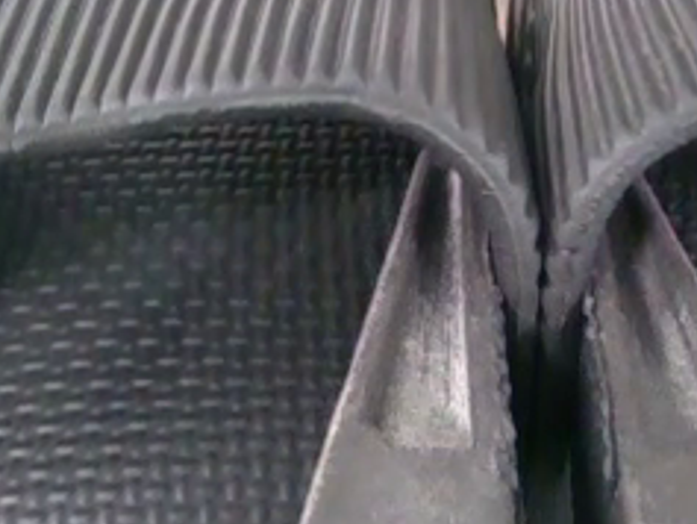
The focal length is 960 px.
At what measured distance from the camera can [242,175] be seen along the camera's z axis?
0.152 m

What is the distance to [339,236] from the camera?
145 millimetres

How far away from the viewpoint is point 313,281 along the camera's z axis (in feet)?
0.469

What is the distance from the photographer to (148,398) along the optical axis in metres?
0.140

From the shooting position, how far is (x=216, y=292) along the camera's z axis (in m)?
0.145

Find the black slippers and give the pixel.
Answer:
(107, 60)

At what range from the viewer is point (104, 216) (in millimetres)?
154

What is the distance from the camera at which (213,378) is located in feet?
0.455
